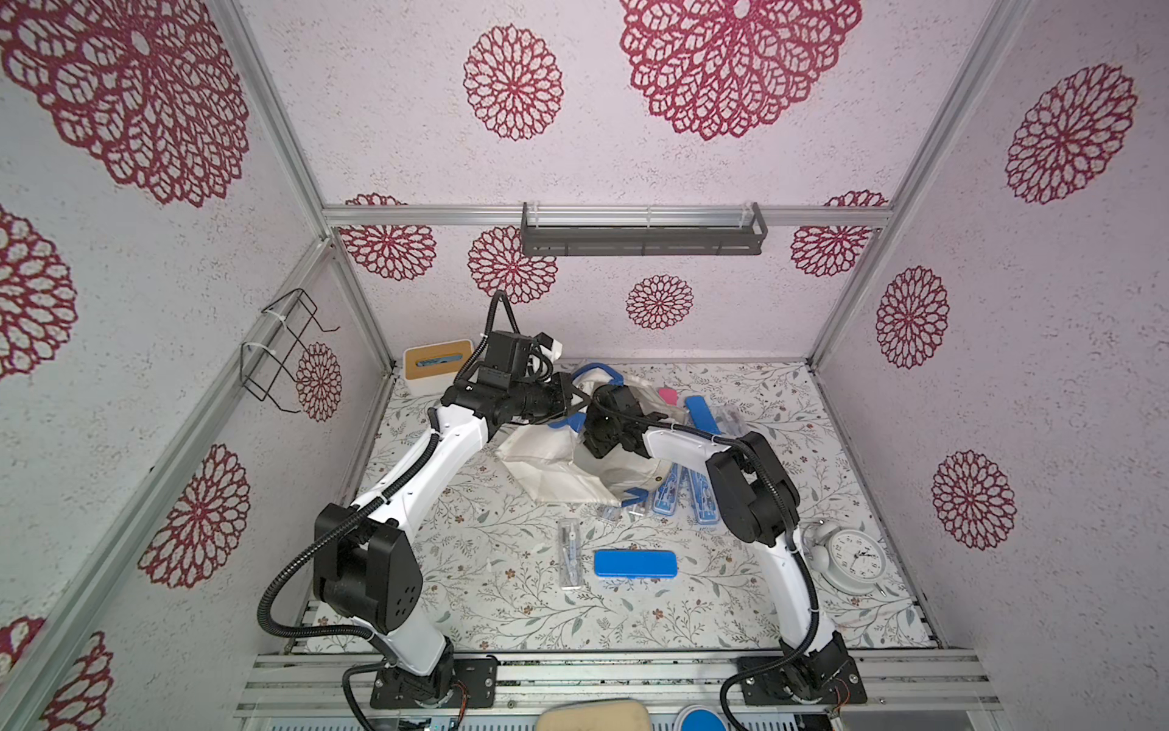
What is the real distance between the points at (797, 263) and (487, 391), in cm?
84.7
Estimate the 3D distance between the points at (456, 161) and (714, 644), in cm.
101.9
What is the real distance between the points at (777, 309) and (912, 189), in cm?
35.9
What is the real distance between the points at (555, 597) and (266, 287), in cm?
76.9
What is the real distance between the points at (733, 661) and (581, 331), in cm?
81.7
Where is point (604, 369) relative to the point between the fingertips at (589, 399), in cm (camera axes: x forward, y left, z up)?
4.9, -2.9, 5.8
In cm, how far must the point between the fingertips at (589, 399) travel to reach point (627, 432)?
9.2
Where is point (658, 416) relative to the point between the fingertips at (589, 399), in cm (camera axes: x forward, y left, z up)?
0.2, -12.4, -3.0
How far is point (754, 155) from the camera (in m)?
0.875
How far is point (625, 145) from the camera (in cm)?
85.7
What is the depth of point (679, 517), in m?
0.954
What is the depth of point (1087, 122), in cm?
60.9
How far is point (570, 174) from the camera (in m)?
0.898
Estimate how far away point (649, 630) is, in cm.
81.3
